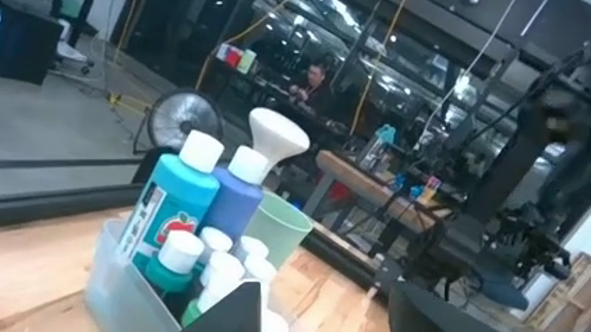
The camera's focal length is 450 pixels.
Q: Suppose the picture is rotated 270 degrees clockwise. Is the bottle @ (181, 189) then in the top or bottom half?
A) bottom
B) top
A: A)
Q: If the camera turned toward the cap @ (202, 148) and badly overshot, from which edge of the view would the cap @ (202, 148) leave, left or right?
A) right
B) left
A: A)
